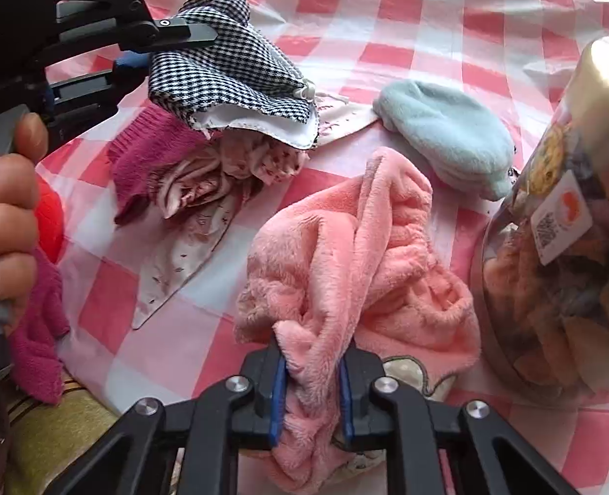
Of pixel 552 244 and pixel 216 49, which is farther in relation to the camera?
pixel 216 49

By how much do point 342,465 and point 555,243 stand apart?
0.378 ft

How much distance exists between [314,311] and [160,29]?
15.8cm

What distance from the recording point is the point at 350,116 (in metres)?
0.226

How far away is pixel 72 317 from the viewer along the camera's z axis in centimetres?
17.2

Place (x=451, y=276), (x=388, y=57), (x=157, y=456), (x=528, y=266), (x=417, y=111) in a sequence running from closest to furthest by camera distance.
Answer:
(x=157, y=456) < (x=528, y=266) < (x=451, y=276) < (x=417, y=111) < (x=388, y=57)

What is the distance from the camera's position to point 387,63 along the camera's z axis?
26.5cm

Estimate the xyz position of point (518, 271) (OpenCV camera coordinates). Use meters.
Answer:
(0.090, 0.010, 0.105)

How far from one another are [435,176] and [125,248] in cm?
22.2

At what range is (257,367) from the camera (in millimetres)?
89

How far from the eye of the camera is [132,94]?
0.302 m

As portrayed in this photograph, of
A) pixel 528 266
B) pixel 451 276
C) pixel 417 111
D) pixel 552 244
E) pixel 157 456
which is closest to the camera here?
pixel 157 456

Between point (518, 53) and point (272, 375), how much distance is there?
42.2cm

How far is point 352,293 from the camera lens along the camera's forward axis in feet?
0.340

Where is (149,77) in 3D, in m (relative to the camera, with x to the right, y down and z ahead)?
(-0.080, -0.087, 0.123)

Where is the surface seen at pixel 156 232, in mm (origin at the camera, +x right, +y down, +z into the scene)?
(-103, -11, 192)

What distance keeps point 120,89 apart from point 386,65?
0.814 feet

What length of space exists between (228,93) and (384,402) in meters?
0.146

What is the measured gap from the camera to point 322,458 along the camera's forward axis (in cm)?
9.3

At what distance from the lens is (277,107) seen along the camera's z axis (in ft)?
0.504

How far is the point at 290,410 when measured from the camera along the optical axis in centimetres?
9.0

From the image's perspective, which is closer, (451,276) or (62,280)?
(451,276)

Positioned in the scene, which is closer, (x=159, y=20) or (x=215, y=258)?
(x=159, y=20)
